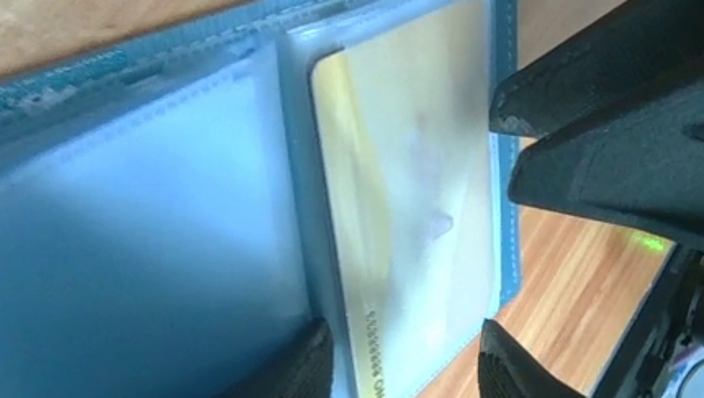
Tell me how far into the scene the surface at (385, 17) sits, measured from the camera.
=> Maybe 0.134 metres.
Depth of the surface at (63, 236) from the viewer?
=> Roughly 0.098 metres from the viewpoint.
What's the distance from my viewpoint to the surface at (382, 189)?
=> Approximately 0.143 metres.
